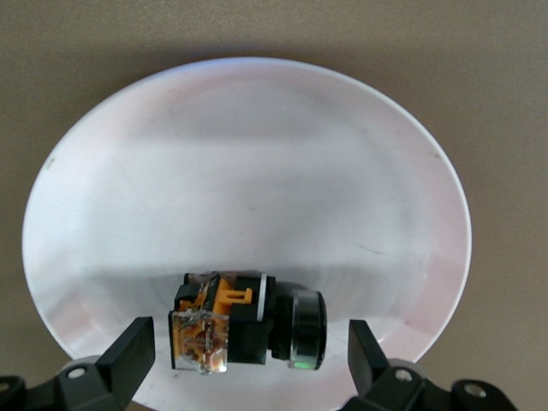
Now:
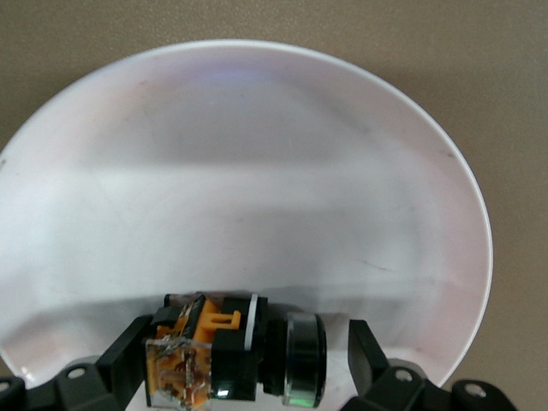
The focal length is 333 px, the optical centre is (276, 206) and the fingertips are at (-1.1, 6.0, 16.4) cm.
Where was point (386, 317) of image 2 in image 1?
[379, 294]
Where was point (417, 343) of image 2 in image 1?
[406, 317]
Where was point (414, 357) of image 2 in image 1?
[404, 329]
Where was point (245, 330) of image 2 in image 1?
[257, 304]
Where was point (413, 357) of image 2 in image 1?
[402, 329]
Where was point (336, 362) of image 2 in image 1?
[334, 334]
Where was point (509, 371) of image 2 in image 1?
[486, 341]
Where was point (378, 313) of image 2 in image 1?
[372, 291]
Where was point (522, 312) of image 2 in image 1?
[498, 291]
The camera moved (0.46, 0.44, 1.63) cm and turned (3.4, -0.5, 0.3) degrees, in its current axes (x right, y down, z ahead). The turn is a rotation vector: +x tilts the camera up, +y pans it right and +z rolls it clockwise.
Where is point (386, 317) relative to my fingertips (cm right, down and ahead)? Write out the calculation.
In image 1: (379, 294)
Lens distortion: small
Corrected for the turn = (379, 294) rotated by (-3.4, 0.5, -0.3) degrees = (385, 315)
Shift in y = 315 − 317 = -2 px, too small to triangulate
Estimated depth ≈ 14.4 cm
Right of the camera = (x − centre x) × depth / focal length = (386 − 276) × 14.4 / 333 = 4.8 cm
Down from the camera = (y − centre y) × depth / focal length = (317 − 206) × 14.4 / 333 = 4.8 cm
From the fingertips = (right, down, depth) − fingertips = (4.8, 4.8, 14.4) − (-1.1, 6.0, 16.4) = (5.9, -1.2, -2.0) cm
Would the fingertips close on that exact spot? no
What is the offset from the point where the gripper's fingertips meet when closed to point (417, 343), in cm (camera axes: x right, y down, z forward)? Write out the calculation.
In image 1: (406, 317)
Lens distortion: small
Corrected for the turn = (406, 317) rotated by (-3.4, 0.5, -0.3) degrees = (413, 339)
Shift in x = 413 − 417 = -4 px, too small to triangulate
Estimated depth ≈ 14.5 cm
Right of the camera = (x − centre x) × depth / focal length = (417 − 276) × 14.5 / 333 = 6.1 cm
Down from the camera = (y − centre y) × depth / focal length = (343 − 206) × 14.5 / 333 = 6.0 cm
From the fingertips = (right, down, depth) − fingertips = (6.1, 6.0, 14.5) − (-1.1, 6.0, 16.4) = (7.2, 0.0, -1.9) cm
Would the fingertips close on that exact spot? no
